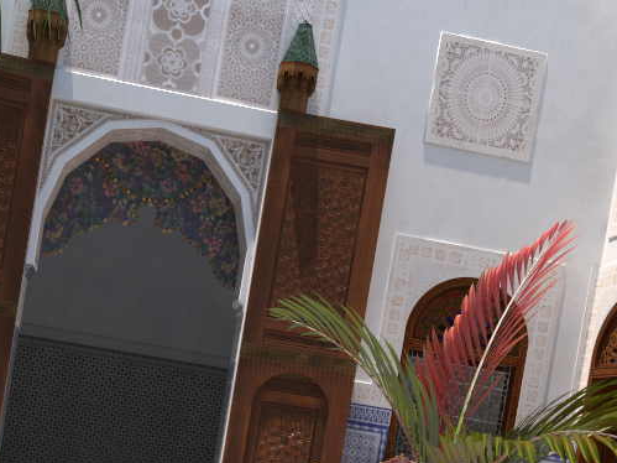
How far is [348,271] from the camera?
17.7 ft

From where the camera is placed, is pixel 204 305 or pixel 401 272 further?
pixel 204 305

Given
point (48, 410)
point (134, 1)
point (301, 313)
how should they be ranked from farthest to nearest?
point (48, 410) > point (134, 1) > point (301, 313)

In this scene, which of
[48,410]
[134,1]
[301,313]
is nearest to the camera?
[301,313]

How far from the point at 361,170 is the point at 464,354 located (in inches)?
48.1

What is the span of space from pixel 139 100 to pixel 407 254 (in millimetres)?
1511

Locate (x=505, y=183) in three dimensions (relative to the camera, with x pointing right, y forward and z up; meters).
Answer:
(0.98, 5.72, 0.22)

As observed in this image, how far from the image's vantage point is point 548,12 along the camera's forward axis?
589 cm

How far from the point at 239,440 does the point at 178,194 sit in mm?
1318

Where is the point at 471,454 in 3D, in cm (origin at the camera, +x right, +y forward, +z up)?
(62, 404, -83)

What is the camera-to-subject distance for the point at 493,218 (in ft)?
18.6

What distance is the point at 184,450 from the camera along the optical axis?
7898 millimetres

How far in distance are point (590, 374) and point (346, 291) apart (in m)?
1.32

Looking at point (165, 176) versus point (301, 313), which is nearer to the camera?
point (301, 313)

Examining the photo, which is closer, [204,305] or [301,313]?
[301,313]

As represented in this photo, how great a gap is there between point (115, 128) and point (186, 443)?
10.6 feet

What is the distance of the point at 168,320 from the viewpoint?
8.03 m

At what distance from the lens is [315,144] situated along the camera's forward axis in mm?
5462

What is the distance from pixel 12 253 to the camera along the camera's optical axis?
16.8ft

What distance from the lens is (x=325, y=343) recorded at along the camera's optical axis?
530cm

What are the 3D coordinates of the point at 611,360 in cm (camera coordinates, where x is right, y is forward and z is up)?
(148, 543, -64)

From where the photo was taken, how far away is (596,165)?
5.83 meters

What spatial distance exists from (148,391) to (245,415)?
2872 mm
